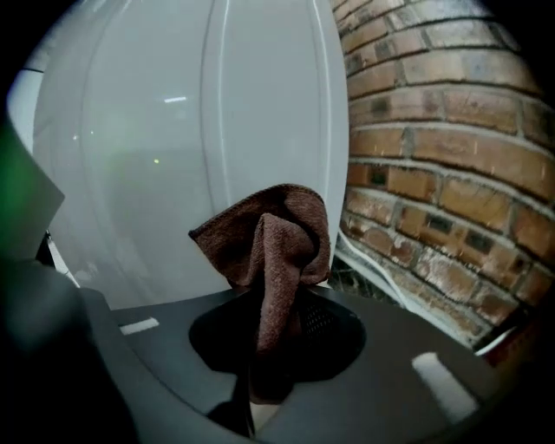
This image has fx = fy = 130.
measured depth of the spot at pixel (367, 120) = 18 centimetres
Euclidean distance the spot at pixel (353, 137) to the spot at pixel (373, 133) = 4 centimetres
d(the spot at pixel (365, 259), the spot at pixel (367, 120)) = 28 centimetres
the spot at pixel (365, 259)/the spot at pixel (395, 212) closer to camera = The spot at pixel (395, 212)
the spot at pixel (373, 133) z distance from camera = 19 centimetres
